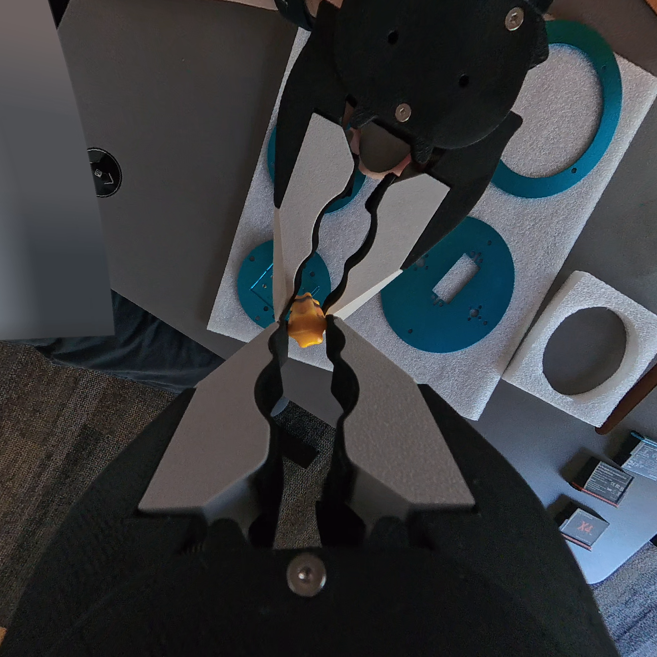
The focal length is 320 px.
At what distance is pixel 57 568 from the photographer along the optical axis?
0.049 metres

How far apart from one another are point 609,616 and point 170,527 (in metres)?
2.202

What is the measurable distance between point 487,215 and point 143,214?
286mm

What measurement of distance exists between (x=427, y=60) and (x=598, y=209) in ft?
0.868

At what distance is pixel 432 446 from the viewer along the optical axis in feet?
0.248

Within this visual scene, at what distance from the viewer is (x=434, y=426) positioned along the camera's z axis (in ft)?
0.266

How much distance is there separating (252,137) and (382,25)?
0.534ft

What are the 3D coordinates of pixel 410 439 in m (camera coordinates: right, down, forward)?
(0.019, 0.027, 0.077)

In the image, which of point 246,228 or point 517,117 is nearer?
point 517,117

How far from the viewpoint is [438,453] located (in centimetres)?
7.4

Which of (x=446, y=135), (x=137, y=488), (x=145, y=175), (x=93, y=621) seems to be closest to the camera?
(x=93, y=621)

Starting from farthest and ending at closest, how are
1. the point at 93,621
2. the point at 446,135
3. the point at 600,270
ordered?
the point at 600,270, the point at 446,135, the point at 93,621

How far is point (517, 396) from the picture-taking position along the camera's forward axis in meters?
0.333

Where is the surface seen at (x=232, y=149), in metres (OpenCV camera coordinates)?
(-0.077, -0.139, 0.260)

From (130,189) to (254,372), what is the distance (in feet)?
0.800

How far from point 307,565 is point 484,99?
16.1cm

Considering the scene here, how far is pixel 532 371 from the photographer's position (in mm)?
314

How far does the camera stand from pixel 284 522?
114.5 centimetres

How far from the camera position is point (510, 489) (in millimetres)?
67

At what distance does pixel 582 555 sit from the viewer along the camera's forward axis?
0.385 m

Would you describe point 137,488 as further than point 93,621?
Yes

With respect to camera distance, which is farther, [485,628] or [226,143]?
[226,143]

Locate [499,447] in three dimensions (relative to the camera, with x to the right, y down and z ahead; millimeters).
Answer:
(180, 129, 344)
